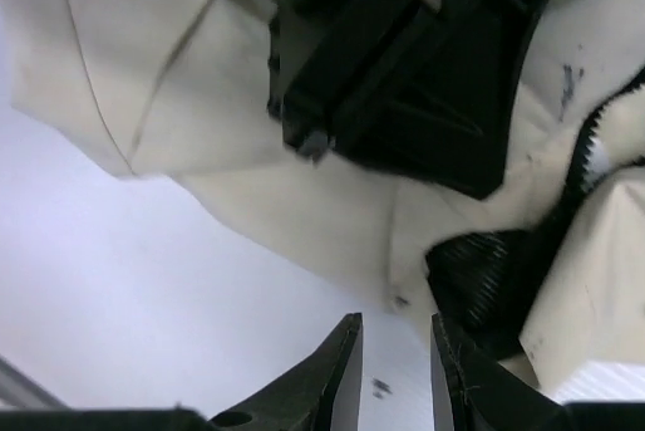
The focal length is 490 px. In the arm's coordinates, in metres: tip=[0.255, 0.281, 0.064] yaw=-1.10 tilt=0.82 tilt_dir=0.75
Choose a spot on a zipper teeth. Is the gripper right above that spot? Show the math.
Zipper teeth: at (600, 114)
Going straight down, the gripper lands at: (427, 291)
Error right in the image: about 0.068 m
Error up in the image: about 0.070 m
Image right, in the arm's axes = (cos(yaw), sin(yaw)) = (cos(-1.10), sin(-1.10)) = (0.454, -0.891)
Image up, in the arm's axes = (-sin(yaw), cos(yaw)) = (0.891, 0.454)
Move = error right * image right + error up * image up = 0.068 * (0.454, -0.891) + 0.070 * (0.891, 0.454) = (0.093, -0.029) m
Goal = tip + move = (0.255, 0.281) + (0.093, -0.029) = (0.348, 0.252) m
Length of the move = sqrt(0.093^2 + (-0.029)^2) = 0.097 m
Lined up (within 0.02 m)? 0.097 >= 0.02, so no
